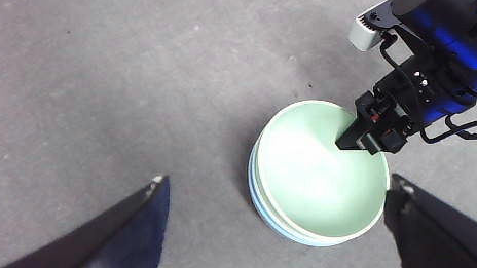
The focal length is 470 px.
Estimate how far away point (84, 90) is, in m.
0.557
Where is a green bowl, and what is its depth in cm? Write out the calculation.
Location: (327, 189)
Edges: (276, 114), (365, 231)
Size in the image = √((365 - 276)² + (231 - 114)²) = 147 px
Real size ≈ 14.6 cm
Depth = focal length × real size / size in the image = 470 × 14.6 / 147 = 46.7 cm
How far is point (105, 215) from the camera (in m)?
0.104
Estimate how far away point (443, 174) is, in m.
0.558
